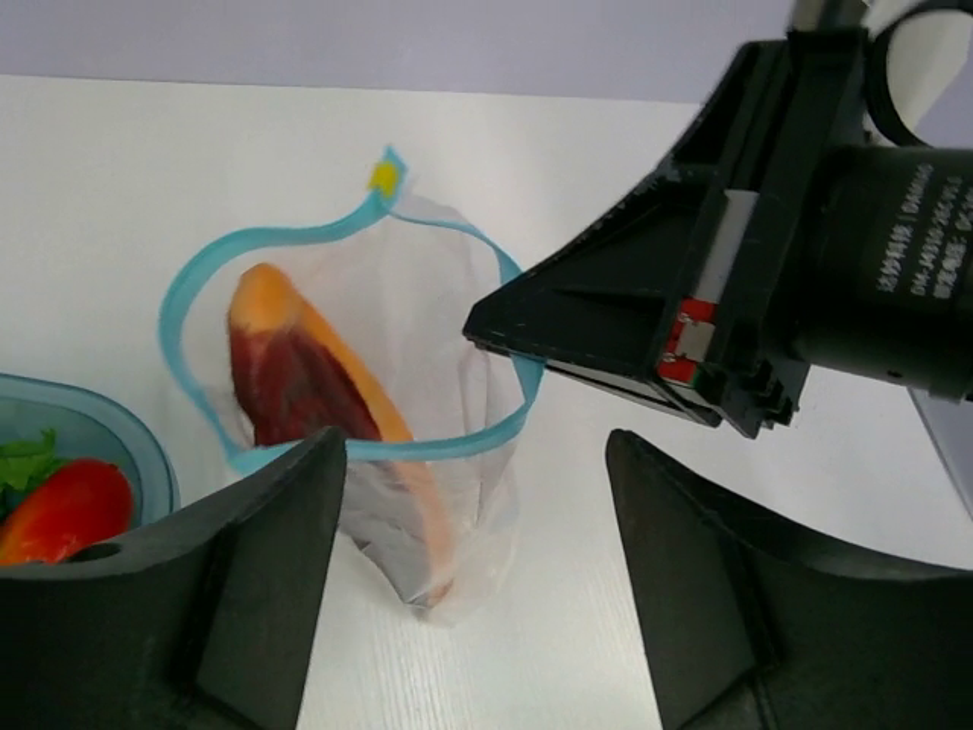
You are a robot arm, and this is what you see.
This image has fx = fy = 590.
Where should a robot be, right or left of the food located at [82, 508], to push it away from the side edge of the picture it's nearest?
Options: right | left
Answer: left
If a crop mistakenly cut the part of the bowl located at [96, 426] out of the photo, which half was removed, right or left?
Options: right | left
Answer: left
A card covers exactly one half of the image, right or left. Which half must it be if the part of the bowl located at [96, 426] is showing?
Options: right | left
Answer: right
